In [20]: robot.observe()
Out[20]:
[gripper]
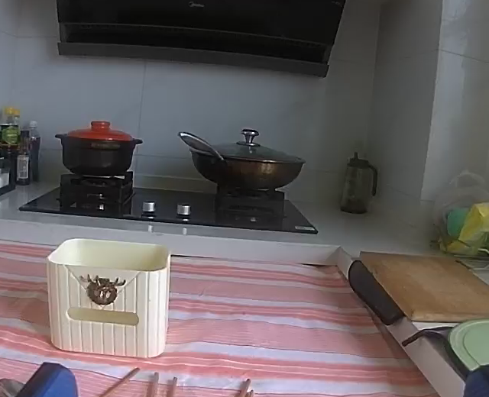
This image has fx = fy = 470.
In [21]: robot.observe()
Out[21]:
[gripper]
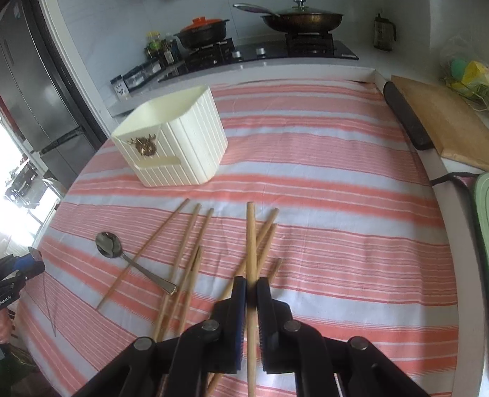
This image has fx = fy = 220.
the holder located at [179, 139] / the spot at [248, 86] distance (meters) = 0.42
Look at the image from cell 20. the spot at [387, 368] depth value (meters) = 0.62
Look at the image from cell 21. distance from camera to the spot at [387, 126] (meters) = 0.36
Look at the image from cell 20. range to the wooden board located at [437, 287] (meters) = 0.75
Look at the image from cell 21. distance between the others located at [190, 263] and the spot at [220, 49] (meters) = 0.89
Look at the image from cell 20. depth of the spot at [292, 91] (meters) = 1.57
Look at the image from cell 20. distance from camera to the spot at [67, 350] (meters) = 0.58
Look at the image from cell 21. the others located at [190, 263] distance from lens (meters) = 0.26
